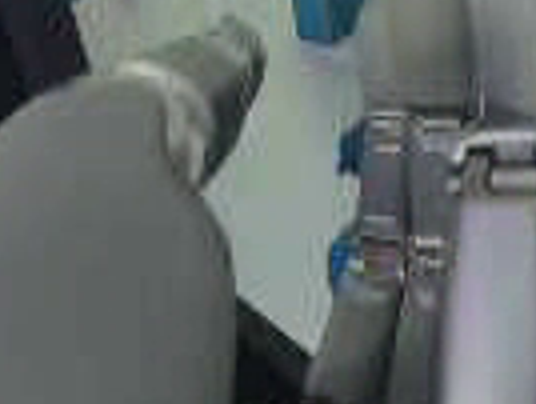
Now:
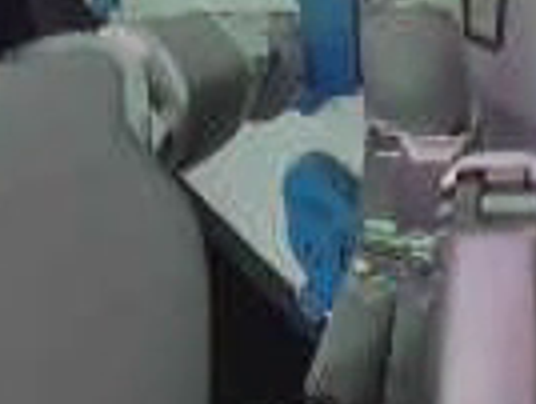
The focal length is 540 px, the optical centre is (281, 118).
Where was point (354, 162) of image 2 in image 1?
hidden
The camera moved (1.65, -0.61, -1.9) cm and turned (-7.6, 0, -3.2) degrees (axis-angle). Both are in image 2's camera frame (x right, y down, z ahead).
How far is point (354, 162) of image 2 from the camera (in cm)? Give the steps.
Match in image 1: hidden, so can't triangulate
Depth by eye: about 21.1 cm
